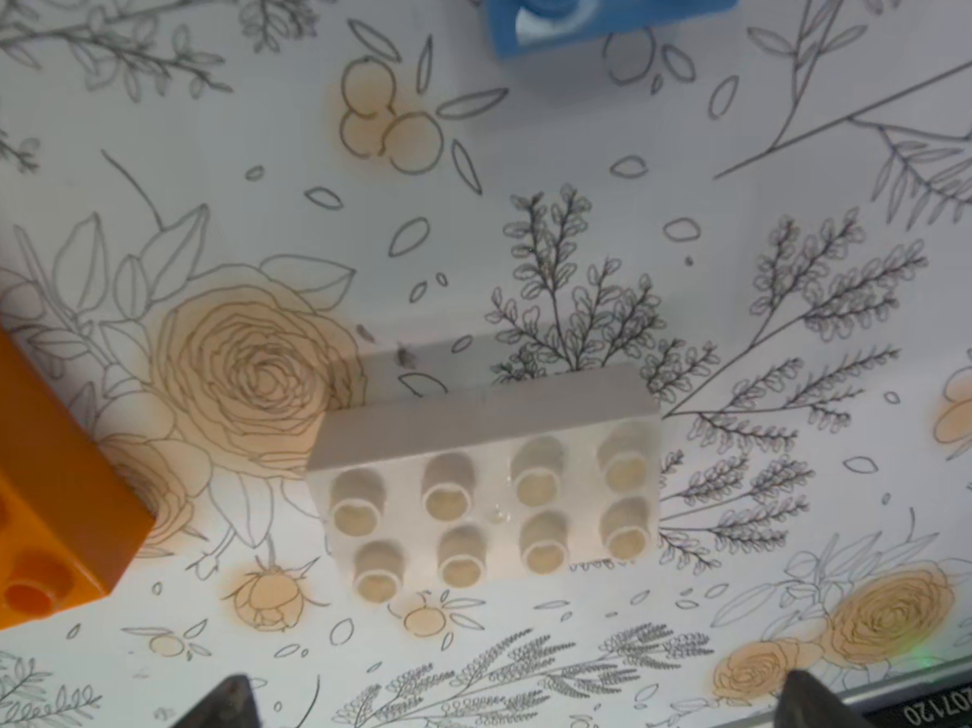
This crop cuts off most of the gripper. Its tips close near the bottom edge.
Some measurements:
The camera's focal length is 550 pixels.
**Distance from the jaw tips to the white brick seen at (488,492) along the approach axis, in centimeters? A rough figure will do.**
2 cm

